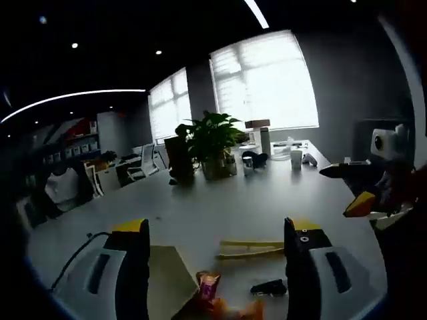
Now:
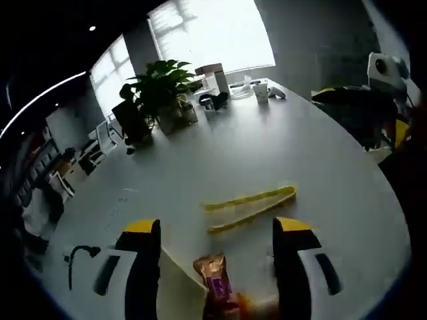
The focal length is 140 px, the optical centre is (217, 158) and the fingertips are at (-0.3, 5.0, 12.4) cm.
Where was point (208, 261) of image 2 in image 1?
[207, 274]
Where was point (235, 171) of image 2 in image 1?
[254, 222]
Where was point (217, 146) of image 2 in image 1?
[248, 200]
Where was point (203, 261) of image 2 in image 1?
[204, 273]
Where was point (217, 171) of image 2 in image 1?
[240, 219]
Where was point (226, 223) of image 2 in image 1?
[232, 254]
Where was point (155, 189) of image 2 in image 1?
[186, 220]
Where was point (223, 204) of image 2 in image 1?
[236, 243]
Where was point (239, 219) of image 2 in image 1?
[244, 254]
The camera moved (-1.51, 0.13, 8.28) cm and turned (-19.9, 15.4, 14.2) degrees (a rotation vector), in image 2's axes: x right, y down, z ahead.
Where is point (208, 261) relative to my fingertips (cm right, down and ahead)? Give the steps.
Match in image 1: (207, 274)
Lens distortion: too large to triangulate
Estimated depth ≈ 13.5 cm
Right of the camera ≈ -1.1 cm
Down from the camera ≈ 12.4 cm
From the fingertips = (right, down, depth) - fingertips = (-1.1, 12.4, 13.5) - (-0.3, 5.0, 12.4) = (-0.8, 7.4, 1.1) cm
Between the fingers? no
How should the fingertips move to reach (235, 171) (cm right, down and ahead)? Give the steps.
Match in image 1: (254, 222)
Lens distortion: too large to triangulate
Estimated depth ≈ 27.4 cm
Right of the camera = (x - centre x) * depth / focal length = (235 - 217) * 27.4 / 140 = 3.5 cm
Down from the camera = (y - centre y) * depth / focal length = (171 - 158) * 27.4 / 140 = 2.5 cm
From the fingertips = (right, down, depth) - fingertips = (3.5, 2.5, 27.4) - (-0.3, 5.0, 12.4) = (3.8, -2.5, 15.0) cm
Between the fingers? no
